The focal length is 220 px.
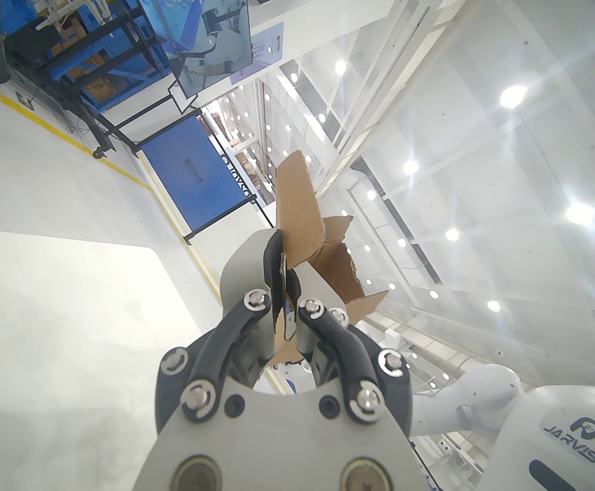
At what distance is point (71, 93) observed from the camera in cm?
173.3

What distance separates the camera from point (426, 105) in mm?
3058

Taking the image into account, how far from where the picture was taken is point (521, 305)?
11.167 feet

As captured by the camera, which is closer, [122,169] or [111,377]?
[111,377]

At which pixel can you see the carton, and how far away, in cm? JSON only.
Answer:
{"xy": [298, 219], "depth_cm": 12.2}

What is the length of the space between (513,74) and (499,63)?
19.2cm

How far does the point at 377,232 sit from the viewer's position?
5.794m

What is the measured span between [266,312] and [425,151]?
438.2 cm

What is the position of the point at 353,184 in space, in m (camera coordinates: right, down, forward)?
(1.760, -1.648, 5.584)

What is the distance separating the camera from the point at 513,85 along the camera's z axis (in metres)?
2.131

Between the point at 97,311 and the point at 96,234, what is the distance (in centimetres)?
141.8

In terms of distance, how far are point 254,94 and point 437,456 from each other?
9351mm

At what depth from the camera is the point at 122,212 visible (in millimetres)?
1891

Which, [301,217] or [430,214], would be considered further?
[430,214]

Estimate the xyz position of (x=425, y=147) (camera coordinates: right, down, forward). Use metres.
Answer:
(2.241, -1.631, 3.434)

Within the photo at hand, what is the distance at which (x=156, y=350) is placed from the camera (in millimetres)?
440

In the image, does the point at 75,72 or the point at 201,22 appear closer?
the point at 201,22

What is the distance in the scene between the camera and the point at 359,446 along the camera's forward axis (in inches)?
1.99
